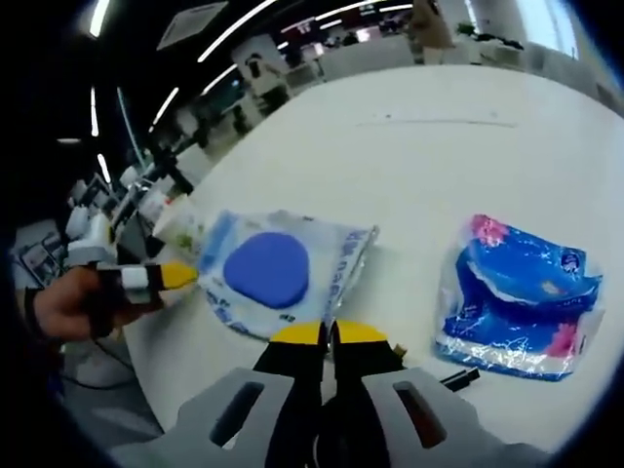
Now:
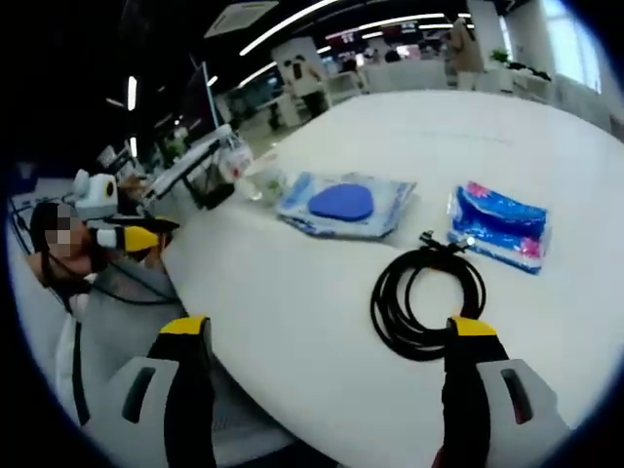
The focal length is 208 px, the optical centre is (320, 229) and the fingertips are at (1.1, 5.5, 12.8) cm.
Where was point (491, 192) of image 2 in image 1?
[508, 228]
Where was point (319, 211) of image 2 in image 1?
[235, 283]
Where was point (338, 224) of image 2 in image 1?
[259, 312]
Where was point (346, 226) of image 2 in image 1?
[266, 320]
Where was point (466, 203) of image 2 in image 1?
[473, 280]
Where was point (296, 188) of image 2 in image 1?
[215, 238]
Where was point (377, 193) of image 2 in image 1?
[315, 250]
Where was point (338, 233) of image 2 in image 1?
[255, 333]
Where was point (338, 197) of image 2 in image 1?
[261, 258]
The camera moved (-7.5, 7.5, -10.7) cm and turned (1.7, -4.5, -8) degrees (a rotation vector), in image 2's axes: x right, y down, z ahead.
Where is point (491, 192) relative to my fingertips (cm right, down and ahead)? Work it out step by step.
In image 1: (508, 228)
Lens distortion: too large to triangulate
Depth ≈ 20.6 cm
Right of the camera ≈ 23.2 cm
Down from the camera ≈ -5.0 cm
From the fingertips = (right, down, depth) − fingertips = (23.2, -5.0, 20.6) − (1.1, 5.5, 12.8) = (22.1, -10.5, 7.8) cm
Between the fingers? no
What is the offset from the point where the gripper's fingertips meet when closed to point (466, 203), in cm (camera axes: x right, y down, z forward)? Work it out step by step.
In image 1: (473, 280)
Lens distortion: too large to triangulate
Depth ≈ 19.2 cm
Right of the camera ≈ 16.6 cm
Down from the camera ≈ -2.9 cm
From the fingertips = (right, down, depth) − fingertips = (16.6, -2.9, 19.2) − (1.1, 5.5, 12.8) = (15.5, -8.4, 6.4) cm
Between the fingers? no
